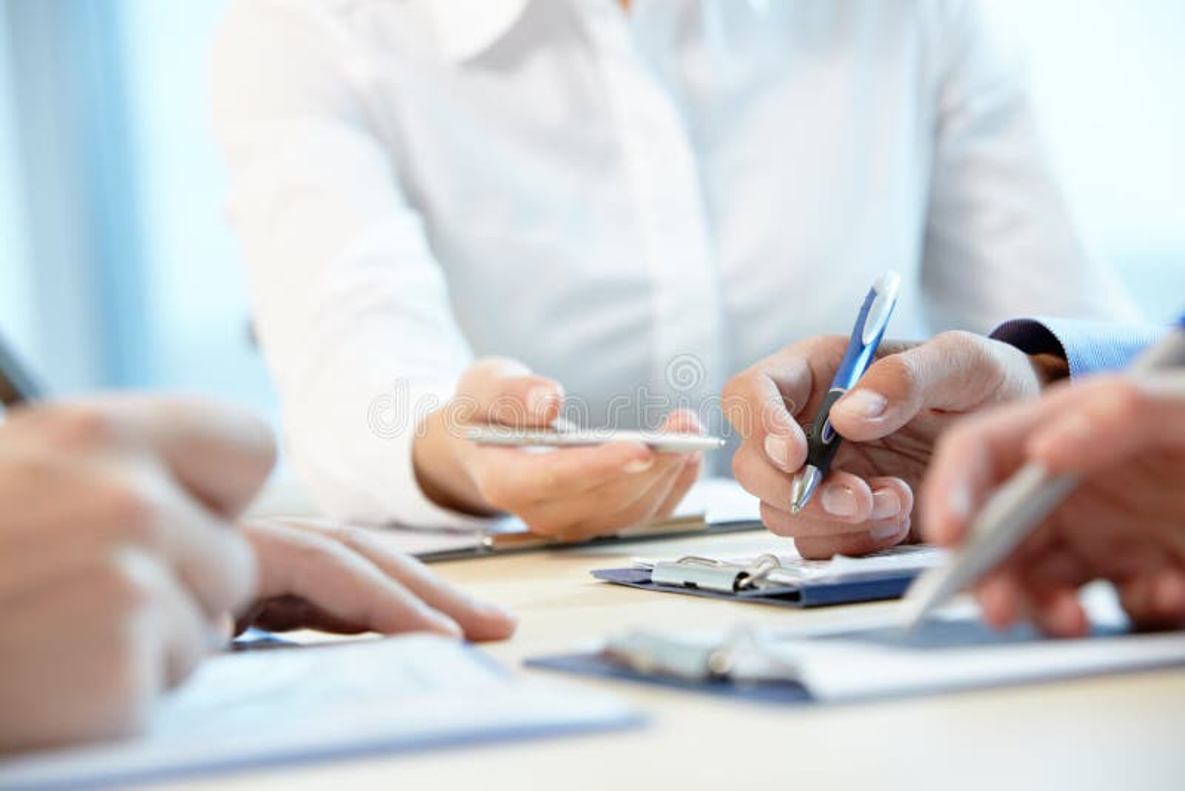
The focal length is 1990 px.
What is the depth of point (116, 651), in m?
0.739
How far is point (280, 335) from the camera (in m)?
1.686
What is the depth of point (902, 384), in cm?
112.3
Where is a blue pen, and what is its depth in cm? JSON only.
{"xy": [843, 384], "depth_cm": 116.9}
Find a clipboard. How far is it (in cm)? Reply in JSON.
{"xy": [782, 578], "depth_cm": 103.1}
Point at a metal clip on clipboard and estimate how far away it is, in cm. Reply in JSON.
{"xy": [702, 658], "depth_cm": 81.3}
